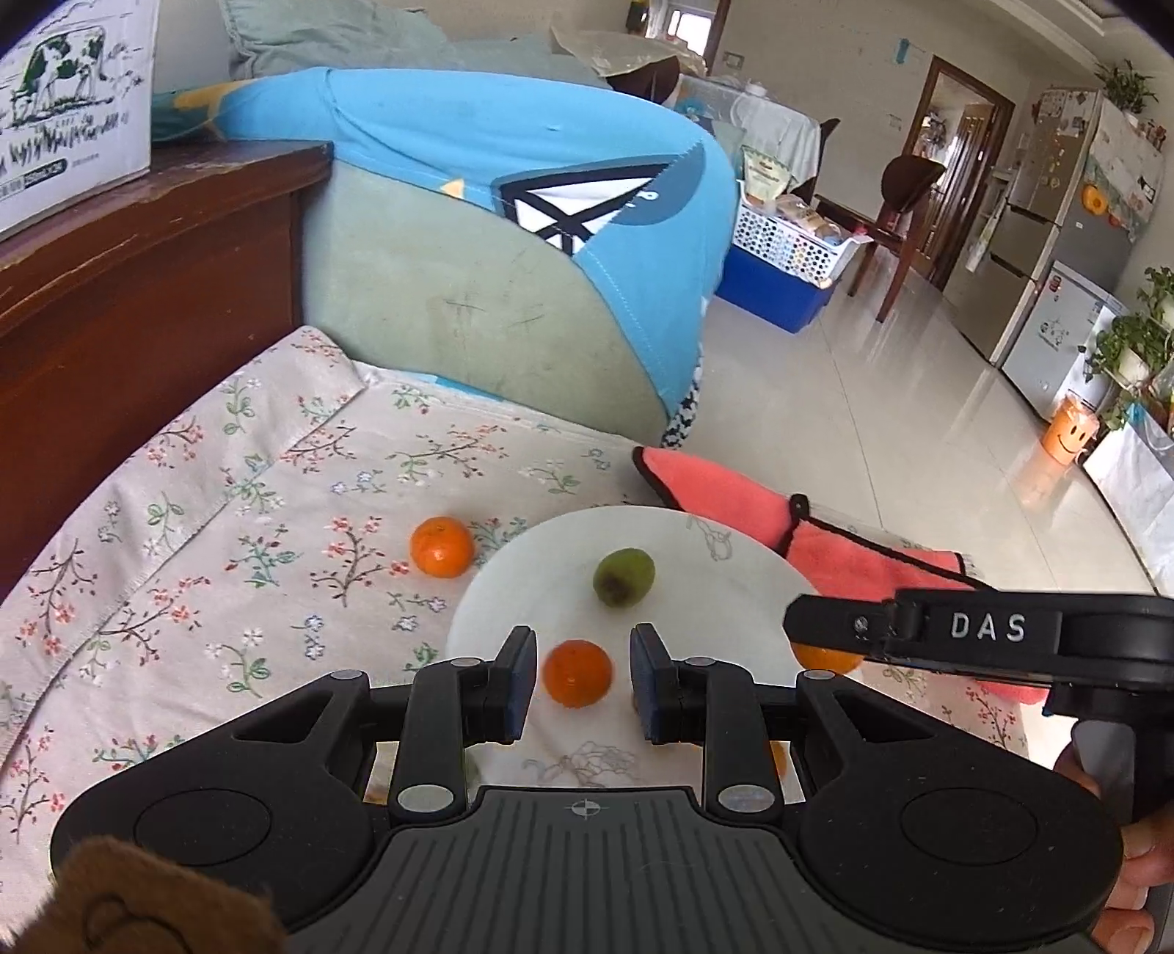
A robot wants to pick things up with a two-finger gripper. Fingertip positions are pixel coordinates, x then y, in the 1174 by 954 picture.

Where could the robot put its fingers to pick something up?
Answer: [[400, 572], [481, 542]]

